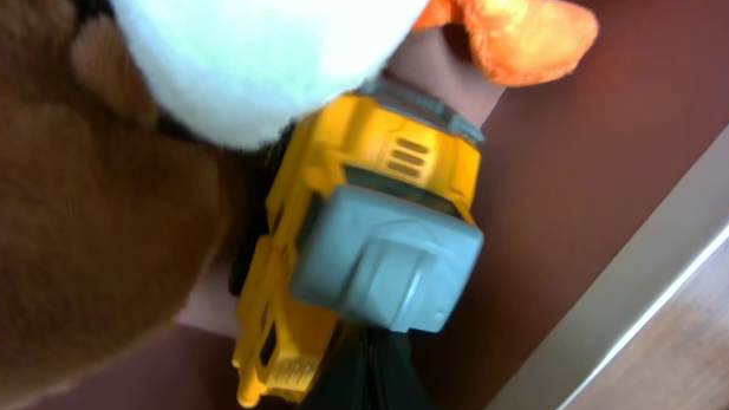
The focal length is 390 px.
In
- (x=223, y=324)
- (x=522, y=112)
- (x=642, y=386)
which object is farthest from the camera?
(x=642, y=386)

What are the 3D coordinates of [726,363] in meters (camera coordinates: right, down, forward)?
(0.222, 0.097, 0.231)

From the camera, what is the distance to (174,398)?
0.489 ft

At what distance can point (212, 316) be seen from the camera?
0.167m

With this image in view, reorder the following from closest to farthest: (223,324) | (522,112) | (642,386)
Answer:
(522,112) → (223,324) → (642,386)

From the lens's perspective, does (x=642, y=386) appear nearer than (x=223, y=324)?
No

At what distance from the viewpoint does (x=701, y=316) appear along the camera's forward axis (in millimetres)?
210

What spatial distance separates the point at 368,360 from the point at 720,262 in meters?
0.220

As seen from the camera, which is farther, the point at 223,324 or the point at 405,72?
the point at 223,324

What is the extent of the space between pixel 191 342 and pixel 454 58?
15.7 cm

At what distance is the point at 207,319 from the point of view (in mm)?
168

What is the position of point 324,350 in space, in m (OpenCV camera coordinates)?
(-0.009, 0.034, 0.091)

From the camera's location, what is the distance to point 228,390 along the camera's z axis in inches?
6.36

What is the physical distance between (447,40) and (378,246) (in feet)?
0.268

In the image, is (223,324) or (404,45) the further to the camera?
(223,324)

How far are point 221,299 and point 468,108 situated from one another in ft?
0.414

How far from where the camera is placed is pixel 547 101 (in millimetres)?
112

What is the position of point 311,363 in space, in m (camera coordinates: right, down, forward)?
(-0.013, 0.037, 0.091)

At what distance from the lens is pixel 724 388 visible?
242 millimetres

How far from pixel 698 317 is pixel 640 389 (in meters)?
0.058

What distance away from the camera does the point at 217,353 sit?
0.556 feet

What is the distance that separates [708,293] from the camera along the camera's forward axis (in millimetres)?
203

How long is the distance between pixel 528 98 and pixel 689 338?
200mm
